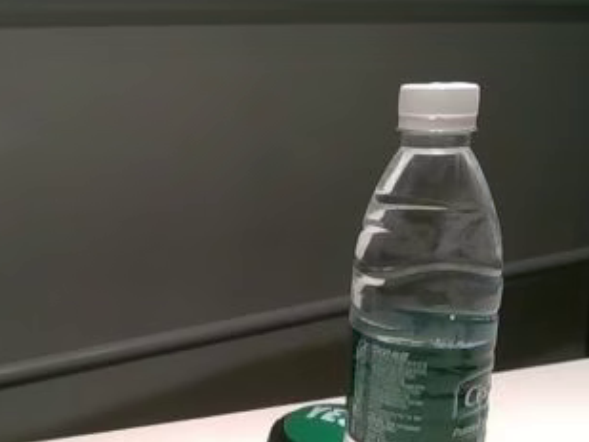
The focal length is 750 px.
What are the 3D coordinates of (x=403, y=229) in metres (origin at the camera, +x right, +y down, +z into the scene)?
(0.043, 0.004, 0.321)

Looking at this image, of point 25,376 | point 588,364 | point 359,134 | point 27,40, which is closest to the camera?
point 588,364

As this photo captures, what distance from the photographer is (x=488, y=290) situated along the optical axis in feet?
1.057

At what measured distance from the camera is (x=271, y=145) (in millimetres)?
1029

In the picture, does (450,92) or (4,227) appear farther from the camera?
(4,227)

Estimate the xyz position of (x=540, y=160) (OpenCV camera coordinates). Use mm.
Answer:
(398, -95, 1333)

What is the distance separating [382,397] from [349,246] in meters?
0.807

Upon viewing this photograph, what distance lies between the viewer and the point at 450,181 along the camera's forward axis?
1.049ft

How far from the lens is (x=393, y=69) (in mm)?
1123

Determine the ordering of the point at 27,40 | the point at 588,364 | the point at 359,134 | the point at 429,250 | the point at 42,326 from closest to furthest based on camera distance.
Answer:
1. the point at 429,250
2. the point at 588,364
3. the point at 27,40
4. the point at 42,326
5. the point at 359,134

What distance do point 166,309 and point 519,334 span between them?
0.716m

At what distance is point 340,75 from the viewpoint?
107.3 centimetres

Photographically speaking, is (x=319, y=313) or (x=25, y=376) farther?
(x=319, y=313)

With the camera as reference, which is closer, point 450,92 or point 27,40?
point 450,92

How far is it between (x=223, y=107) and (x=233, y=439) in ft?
1.887

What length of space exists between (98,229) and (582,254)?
27.14 inches

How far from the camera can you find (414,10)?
860mm

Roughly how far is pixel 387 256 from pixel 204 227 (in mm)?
688

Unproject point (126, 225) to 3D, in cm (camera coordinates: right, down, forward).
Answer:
(-21.2, 0.6, 92.9)

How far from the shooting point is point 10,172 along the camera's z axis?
0.836m

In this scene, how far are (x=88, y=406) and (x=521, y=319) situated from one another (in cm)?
80.9

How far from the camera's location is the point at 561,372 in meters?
0.624

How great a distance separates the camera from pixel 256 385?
3.615ft
